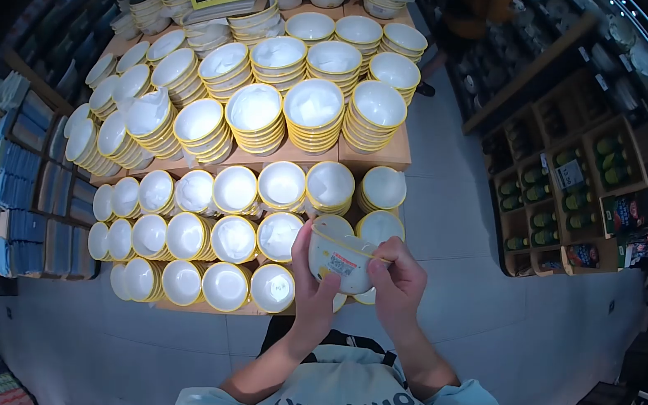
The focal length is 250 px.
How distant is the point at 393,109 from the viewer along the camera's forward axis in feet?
1.66

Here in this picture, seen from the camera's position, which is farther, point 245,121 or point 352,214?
point 352,214

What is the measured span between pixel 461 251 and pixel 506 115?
1217 mm

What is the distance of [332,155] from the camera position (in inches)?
25.24

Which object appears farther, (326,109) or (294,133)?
(294,133)

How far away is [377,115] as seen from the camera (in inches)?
21.27

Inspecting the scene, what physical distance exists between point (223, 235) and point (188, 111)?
0.33m

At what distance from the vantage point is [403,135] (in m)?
0.65

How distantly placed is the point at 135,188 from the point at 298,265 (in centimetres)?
58.2

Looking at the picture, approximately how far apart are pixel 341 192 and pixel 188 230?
421mm

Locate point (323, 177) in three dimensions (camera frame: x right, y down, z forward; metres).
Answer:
(-0.002, -0.064, 0.649)

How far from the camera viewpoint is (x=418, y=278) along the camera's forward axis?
0.889 feet

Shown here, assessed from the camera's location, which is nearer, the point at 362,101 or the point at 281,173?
the point at 362,101

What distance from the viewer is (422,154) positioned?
1922 mm

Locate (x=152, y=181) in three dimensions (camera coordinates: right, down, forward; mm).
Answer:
(-498, -75, 611)

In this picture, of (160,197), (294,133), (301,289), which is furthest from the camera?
(160,197)

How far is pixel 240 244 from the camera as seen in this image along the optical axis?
65.0 centimetres

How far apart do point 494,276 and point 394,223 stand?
171.1 centimetres

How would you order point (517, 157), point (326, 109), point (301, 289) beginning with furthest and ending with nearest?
point (517, 157)
point (326, 109)
point (301, 289)

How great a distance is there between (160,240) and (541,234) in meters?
2.02

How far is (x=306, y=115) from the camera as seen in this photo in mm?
505

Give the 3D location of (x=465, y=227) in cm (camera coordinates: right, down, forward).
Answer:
(113.4, 17.8, 180.0)

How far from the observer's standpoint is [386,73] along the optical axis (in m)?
0.55
